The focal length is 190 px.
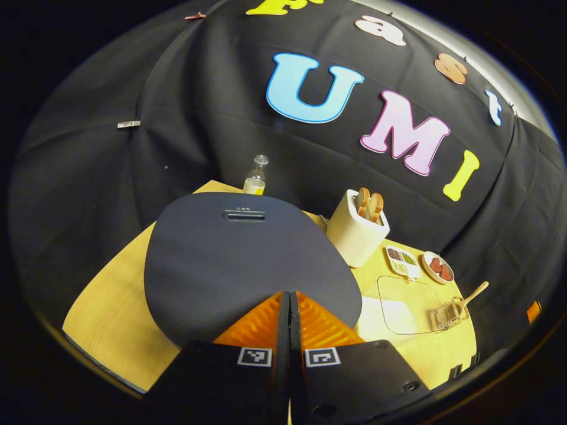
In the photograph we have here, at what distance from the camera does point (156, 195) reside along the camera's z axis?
27.60 inches

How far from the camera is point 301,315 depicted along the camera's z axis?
0.11m

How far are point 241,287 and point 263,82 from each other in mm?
689

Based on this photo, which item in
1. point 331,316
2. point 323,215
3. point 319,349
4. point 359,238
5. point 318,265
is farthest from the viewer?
point 323,215

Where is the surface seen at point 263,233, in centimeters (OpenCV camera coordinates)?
(-2.1, 2.6, 20.2)

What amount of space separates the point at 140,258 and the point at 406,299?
0.71 meters

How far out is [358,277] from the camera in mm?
469

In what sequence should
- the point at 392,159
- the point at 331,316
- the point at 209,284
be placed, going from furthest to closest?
the point at 392,159 → the point at 209,284 → the point at 331,316

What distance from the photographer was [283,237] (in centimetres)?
20.6

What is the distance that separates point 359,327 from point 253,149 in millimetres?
683

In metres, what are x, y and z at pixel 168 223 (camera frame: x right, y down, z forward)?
(-0.120, 0.012, 0.170)

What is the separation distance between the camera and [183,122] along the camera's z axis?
1.871ft

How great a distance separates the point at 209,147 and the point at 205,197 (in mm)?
508

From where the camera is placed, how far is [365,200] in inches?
17.59

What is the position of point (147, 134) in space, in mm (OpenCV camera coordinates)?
(-550, -362, 552)

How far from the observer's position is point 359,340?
0.07 m

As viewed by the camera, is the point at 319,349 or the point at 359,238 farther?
the point at 359,238

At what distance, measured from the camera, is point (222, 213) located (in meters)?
0.21

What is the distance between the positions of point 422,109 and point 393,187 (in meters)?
0.40

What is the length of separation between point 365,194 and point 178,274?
457 millimetres

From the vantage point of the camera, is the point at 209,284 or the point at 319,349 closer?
the point at 319,349

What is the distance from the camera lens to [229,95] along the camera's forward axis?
1.719 ft

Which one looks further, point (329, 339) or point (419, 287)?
point (419, 287)
